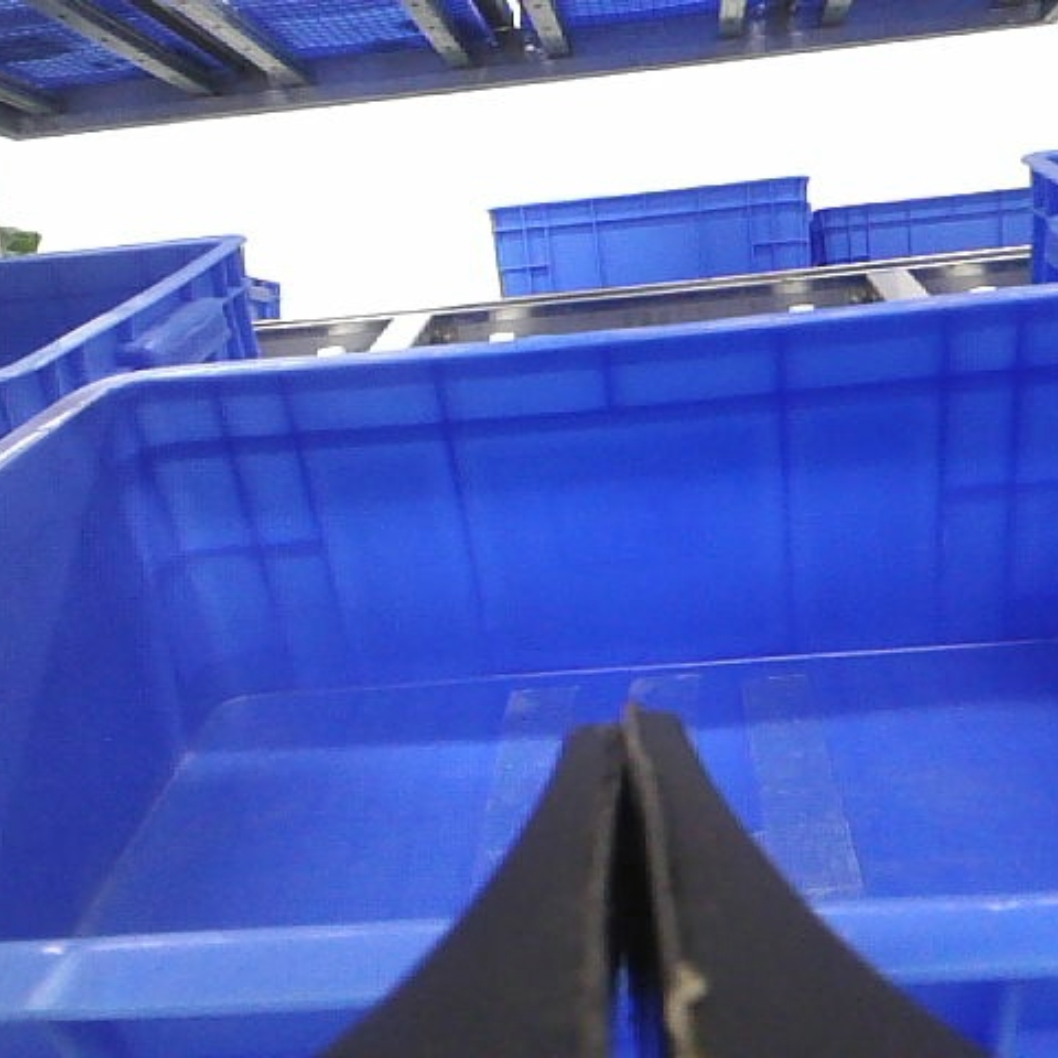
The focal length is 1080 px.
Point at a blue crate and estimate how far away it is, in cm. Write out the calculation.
Location: (695, 232)
Opposite edges: (497, 253), (806, 221)
Span in pixels = sqrt((806 - 497)**2 + (253 - 221)**2) = 311 px
Physical span ~ 42.5 cm
Depth = focal length * physical span / span in pixels = 1080 * 42.5 / 311 = 147.6 cm
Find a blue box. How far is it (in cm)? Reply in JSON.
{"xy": [20, 329], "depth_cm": 79.5}
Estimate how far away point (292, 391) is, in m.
0.45
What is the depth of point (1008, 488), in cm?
45.4
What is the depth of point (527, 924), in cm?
7.6
